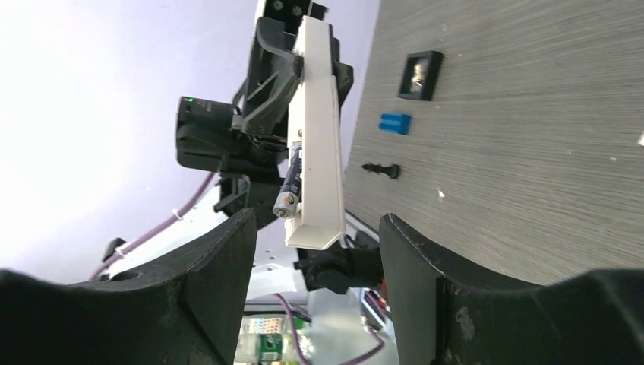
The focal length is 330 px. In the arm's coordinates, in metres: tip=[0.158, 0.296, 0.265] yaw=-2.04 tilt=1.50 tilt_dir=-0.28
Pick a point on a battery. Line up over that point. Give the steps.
Battery: pixel (285, 208)
Going straight down, the gripper lands at: (317, 220)
Offset right in the picture: about -0.006 m
Offset up in the picture: about 0.006 m
Picture right, in the arm's axes = (cos(yaw), sin(yaw)) = (cos(-2.04), sin(-2.04)) = (-0.452, -0.892)
Picture up, in the arm's axes = (-sin(yaw), cos(yaw)) = (0.892, -0.452)
Move = offset right * picture right + offset up * picture up = -0.006 * (-0.452, -0.892) + 0.006 * (0.892, -0.452) = (0.008, 0.003) m
Goal = tip + move = (0.158, 0.296) + (0.008, 0.003) = (0.166, 0.299) m
Distance to move = sqrt(0.008^2 + 0.003^2) = 0.009 m
Lined up to begin with (within 0.02 m)? 0.009 < 0.02, so yes
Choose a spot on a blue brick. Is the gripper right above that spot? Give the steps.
Blue brick: pixel (394, 121)
Going straight down, the gripper lands at: (317, 220)
Offset right in the picture: about -0.229 m, after correcting for the viewing angle (in raw pixels, the point is right of the landing spot)
Offset up in the picture: about 0.284 m
Picture right, in the arm's axes = (cos(yaw), sin(yaw)) = (cos(-2.04), sin(-2.04)) = (-0.452, -0.892)
Picture up, in the arm's axes = (-sin(yaw), cos(yaw)) = (0.892, -0.452)
Move = offset right * picture right + offset up * picture up = -0.229 * (-0.452, -0.892) + 0.284 * (0.892, -0.452) = (0.357, 0.076) m
Goal = tip + move = (0.158, 0.296) + (0.357, 0.076) = (0.515, 0.372) m
Distance to move = sqrt(0.357^2 + 0.076^2) = 0.365 m
Lined up (within 0.02 m)? 0.365 >= 0.02, so no
